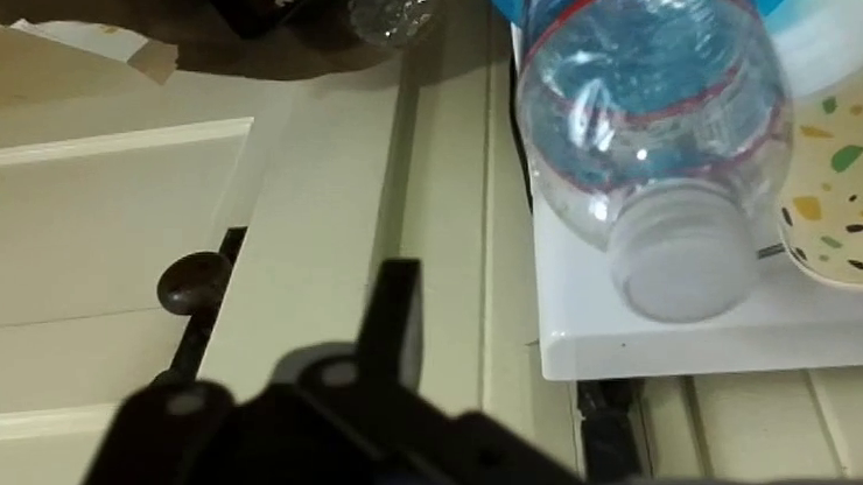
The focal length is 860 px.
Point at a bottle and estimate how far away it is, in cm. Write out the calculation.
Pixel: (653, 111)
Edges: (518, 104), (764, 30)
Size in pixels = sqrt((764 - 518)**2 + (104 - 30)**2) = 257 px
True size ~ 5.6 cm
Distance from the camera = focal length * true size / size in pixels = 860 * 5.6 / 257 = 18.7 cm
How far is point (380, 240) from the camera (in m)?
0.530
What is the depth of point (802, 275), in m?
0.380
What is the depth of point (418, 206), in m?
0.569
